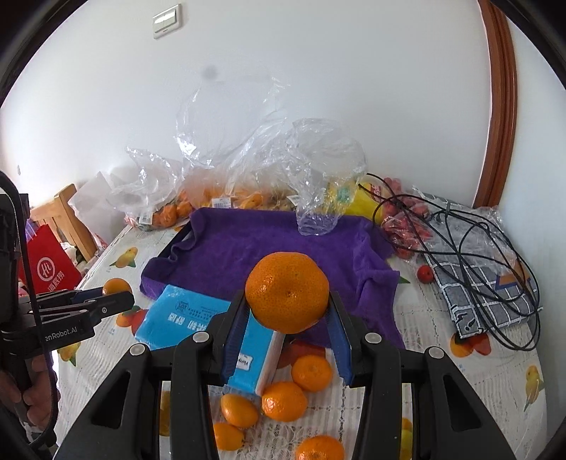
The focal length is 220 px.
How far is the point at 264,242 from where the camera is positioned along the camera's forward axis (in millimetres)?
379

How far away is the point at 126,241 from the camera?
0.42 meters

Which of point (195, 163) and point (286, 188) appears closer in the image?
point (195, 163)

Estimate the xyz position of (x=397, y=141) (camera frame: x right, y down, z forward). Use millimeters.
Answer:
(245, -222, 403)

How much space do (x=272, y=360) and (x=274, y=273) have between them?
133 millimetres

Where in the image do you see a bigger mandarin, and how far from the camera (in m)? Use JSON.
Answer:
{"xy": [287, 292], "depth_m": 0.102}

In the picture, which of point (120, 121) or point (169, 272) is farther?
point (120, 121)

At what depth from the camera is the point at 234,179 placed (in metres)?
0.38

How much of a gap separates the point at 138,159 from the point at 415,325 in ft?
1.75

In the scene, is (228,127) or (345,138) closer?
(345,138)

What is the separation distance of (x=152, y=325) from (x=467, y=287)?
41.4cm

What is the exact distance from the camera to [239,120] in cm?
30.8

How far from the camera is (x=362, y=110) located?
379 millimetres

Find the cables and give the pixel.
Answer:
[478, 248]

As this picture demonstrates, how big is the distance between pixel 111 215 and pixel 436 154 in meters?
0.89

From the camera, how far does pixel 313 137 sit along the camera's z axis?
0.23 meters

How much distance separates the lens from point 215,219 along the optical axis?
0.42 meters

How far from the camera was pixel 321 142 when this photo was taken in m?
0.23

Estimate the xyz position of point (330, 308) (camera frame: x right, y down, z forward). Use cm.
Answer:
(2.1, 3.3, 10.2)
